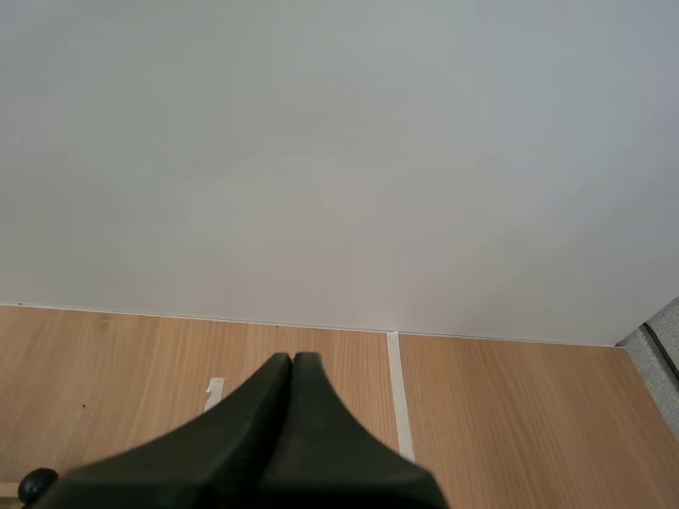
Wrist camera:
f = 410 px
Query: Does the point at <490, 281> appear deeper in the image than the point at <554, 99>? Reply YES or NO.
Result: YES
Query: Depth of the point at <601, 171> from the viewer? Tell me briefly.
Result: It's 27.6 centimetres away.
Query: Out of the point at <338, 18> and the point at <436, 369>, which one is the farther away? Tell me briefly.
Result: The point at <436, 369> is deeper.
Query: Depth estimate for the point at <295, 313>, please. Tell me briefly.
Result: It's about 39.6 centimetres away.
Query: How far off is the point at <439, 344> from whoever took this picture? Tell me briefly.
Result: Maybe 42.2 centimetres.
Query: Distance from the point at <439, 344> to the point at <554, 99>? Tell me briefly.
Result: Roughly 26.0 centimetres.
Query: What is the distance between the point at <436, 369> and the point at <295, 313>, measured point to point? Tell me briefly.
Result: My estimate is 14.8 centimetres.
